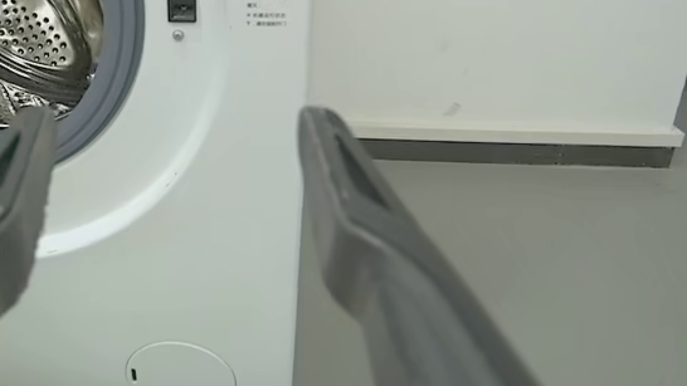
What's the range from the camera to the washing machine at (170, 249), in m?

~0.559 m.

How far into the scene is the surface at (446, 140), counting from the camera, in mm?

~1196 mm.

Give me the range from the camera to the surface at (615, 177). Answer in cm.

~123.7 cm.

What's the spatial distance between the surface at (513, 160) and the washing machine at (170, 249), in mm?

~817 mm.

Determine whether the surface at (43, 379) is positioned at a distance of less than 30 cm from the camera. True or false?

False.

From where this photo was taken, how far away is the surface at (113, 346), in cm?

~62.5 cm.

